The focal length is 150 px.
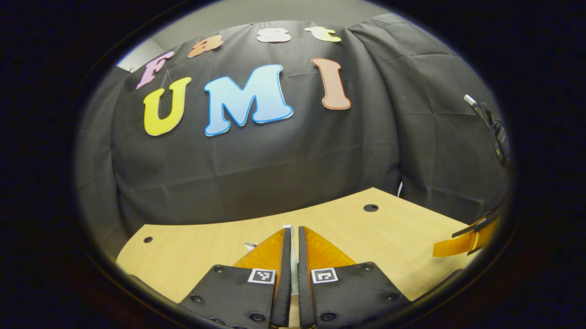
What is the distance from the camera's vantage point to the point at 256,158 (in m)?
0.576

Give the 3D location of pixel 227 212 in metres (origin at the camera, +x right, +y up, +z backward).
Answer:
(-0.284, -0.213, -0.564)

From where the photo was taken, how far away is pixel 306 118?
24.20 inches

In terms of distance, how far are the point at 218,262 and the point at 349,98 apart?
3.043 feet

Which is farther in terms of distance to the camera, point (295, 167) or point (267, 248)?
point (295, 167)

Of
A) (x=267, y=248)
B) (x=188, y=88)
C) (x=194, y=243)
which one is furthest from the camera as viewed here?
(x=188, y=88)

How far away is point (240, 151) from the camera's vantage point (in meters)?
0.565

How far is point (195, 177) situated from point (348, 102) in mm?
831

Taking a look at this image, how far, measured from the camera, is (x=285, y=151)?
1.985ft

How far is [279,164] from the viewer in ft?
1.967

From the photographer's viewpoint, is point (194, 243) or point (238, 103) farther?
point (238, 103)

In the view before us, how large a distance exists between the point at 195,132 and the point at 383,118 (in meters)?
0.986

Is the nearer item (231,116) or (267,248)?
(267,248)

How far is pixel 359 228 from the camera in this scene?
1.145ft

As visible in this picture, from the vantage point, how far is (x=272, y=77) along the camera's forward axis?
55.9cm

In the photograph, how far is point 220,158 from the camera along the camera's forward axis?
1.841 ft

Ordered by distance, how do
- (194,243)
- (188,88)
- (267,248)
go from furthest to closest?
(188,88), (194,243), (267,248)

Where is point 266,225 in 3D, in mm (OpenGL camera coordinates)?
(-86, -213, -443)

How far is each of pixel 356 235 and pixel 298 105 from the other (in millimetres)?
611

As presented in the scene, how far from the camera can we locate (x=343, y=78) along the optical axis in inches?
24.88

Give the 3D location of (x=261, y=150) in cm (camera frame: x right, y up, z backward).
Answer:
(-12.7, 8.5, -58.2)

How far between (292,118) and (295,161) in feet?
0.698

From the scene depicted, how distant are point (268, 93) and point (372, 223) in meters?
0.688
